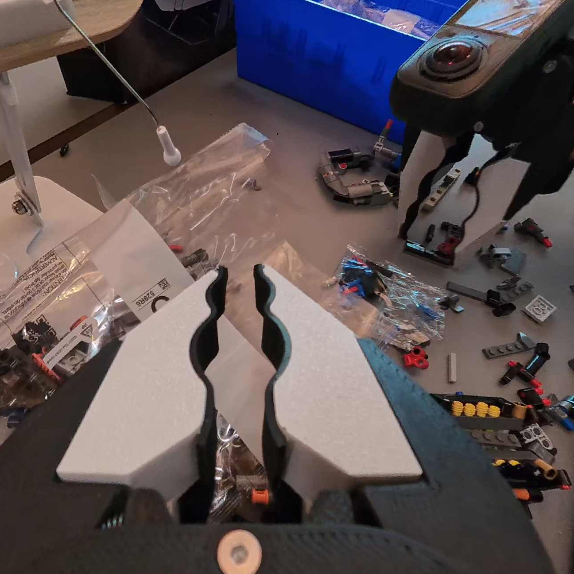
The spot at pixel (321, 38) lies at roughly 40.0 centimetres from the camera.
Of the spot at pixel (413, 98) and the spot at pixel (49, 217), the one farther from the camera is the spot at pixel (49, 217).
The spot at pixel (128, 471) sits 5.8 centimetres from the camera.
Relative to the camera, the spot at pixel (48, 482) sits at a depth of 5.5 centimetres.
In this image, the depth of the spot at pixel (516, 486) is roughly 21.2 centimetres.
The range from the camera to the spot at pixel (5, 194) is 29.1 centimetres.
